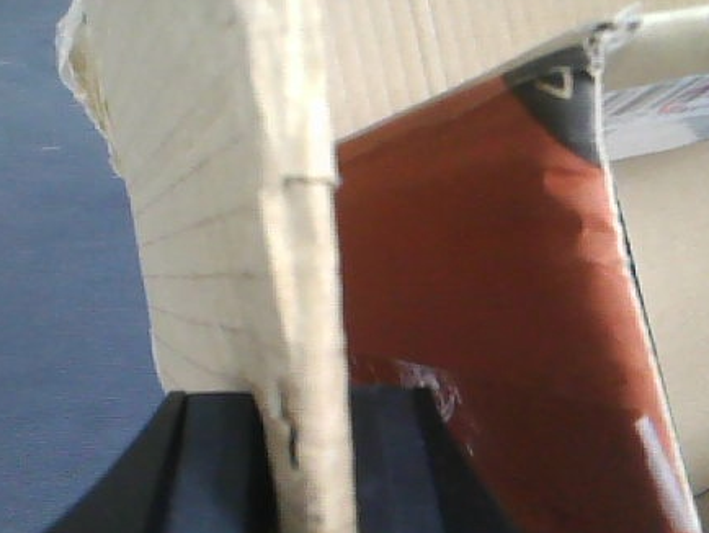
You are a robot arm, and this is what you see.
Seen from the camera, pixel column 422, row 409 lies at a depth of four inches.
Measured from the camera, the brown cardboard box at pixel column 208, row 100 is four inches away.
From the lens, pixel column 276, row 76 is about three inches away.
